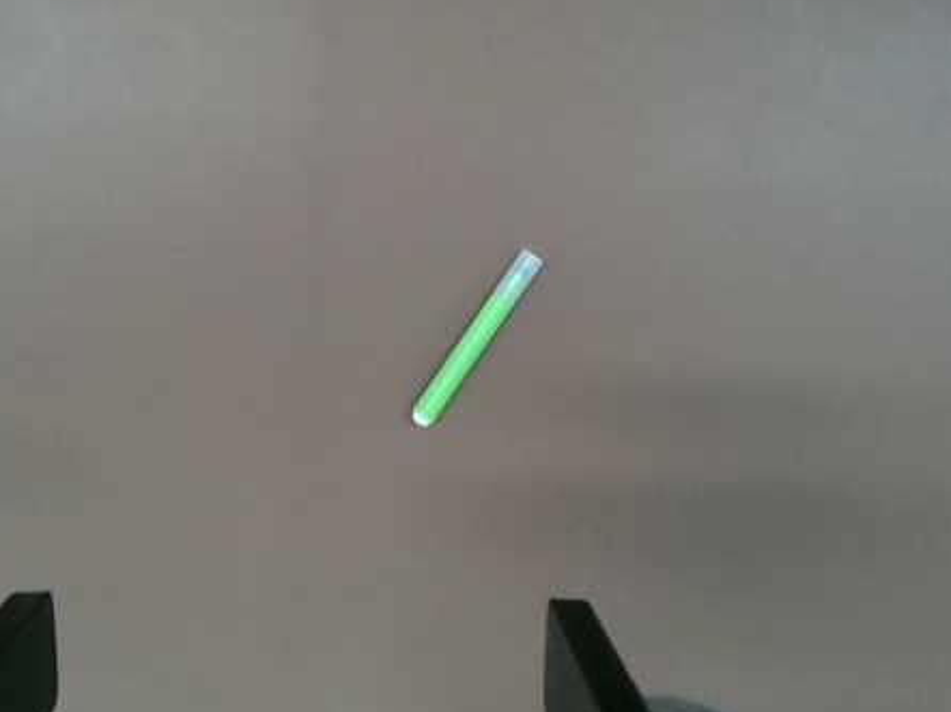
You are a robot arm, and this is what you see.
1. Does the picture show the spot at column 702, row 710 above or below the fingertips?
below
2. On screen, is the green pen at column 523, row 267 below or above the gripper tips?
above
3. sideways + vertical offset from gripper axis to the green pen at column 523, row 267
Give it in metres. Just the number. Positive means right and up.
(0.115, 0.046)
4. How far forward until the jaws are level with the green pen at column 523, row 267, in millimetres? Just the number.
372
